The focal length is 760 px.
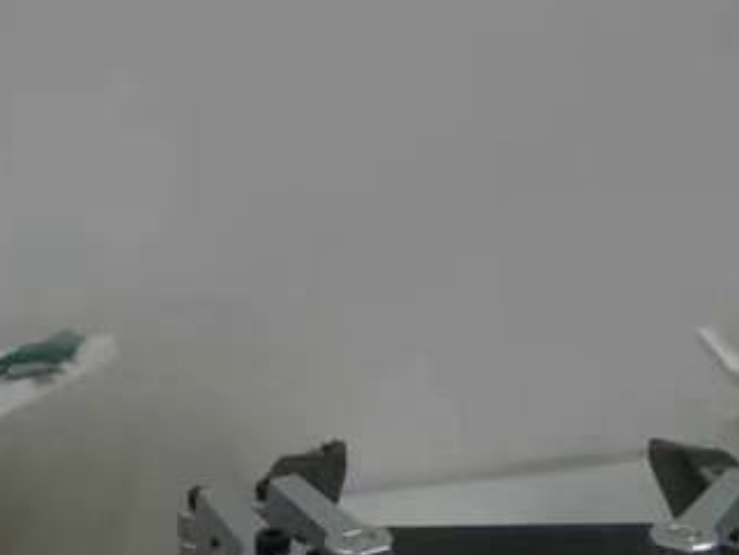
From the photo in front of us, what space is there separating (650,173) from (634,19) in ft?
0.434

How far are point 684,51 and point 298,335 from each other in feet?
1.416

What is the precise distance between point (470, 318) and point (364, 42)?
0.867 feet

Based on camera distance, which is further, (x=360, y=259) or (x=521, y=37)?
(x=360, y=259)

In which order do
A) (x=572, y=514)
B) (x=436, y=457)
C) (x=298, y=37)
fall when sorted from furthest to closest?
(x=436, y=457)
(x=298, y=37)
(x=572, y=514)

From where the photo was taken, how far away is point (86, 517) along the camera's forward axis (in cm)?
81.3

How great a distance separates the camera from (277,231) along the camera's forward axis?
713mm

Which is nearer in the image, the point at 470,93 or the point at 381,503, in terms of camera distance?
the point at 470,93

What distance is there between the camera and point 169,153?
2.341ft

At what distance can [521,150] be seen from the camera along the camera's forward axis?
660 millimetres

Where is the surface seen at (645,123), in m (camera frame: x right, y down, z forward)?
(0.241, -0.135, 0.636)

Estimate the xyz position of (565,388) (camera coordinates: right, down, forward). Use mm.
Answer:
(186, 104, 699)

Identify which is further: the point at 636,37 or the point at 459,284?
the point at 459,284

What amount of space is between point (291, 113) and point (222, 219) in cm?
11.8

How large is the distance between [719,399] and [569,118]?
29.8cm

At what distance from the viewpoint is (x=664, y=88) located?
627 millimetres

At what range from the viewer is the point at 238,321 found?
0.738 meters

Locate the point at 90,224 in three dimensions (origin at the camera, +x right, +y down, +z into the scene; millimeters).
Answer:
(-257, -50, 741)

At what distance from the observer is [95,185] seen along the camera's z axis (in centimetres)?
73.2

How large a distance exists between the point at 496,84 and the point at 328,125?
0.503 feet

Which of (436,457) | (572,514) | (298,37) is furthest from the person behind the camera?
(436,457)

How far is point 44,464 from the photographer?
806mm

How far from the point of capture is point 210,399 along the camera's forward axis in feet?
2.496
